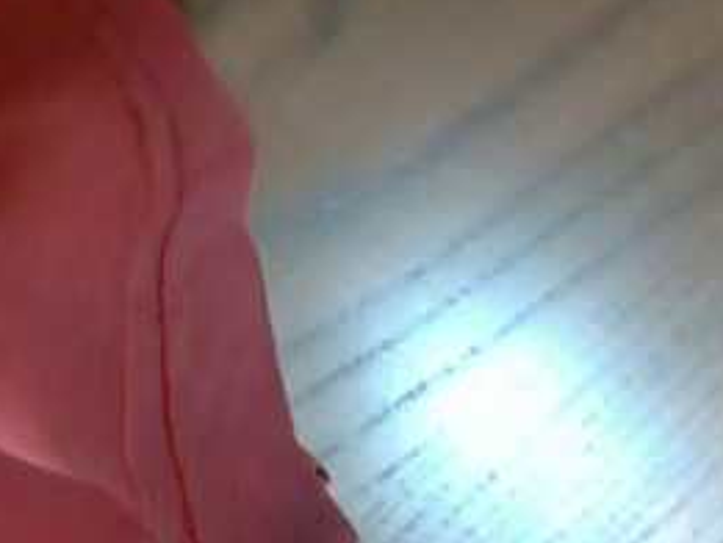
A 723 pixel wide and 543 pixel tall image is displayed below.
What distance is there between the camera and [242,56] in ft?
0.664

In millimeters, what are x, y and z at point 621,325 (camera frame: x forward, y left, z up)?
(241, -65, -14)

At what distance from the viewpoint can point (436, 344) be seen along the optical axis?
23.7cm

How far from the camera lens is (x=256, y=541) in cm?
8.1

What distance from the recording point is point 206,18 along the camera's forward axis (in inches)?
7.80

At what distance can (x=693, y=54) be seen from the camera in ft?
0.707

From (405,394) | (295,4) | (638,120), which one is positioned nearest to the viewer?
(295,4)

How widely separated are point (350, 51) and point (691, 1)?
0.253 ft

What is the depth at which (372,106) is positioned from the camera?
0.211 m

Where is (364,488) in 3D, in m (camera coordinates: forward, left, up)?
(0.251, 0.000, -0.060)

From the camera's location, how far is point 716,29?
0.702ft

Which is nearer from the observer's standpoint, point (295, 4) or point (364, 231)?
point (295, 4)

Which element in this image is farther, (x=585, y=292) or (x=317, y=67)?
(x=585, y=292)

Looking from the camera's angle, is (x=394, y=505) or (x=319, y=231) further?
(x=394, y=505)

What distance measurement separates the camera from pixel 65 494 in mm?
214

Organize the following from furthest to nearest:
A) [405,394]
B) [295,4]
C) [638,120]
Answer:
1. [405,394]
2. [638,120]
3. [295,4]

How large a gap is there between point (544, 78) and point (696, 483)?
124 mm

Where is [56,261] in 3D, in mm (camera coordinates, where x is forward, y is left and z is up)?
(191, 67, 2)

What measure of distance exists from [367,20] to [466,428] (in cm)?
11.1

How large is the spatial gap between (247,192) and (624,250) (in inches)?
3.72

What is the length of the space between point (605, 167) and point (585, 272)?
0.089 ft

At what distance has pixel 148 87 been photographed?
19.4cm

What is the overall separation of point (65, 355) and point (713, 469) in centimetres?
17.8
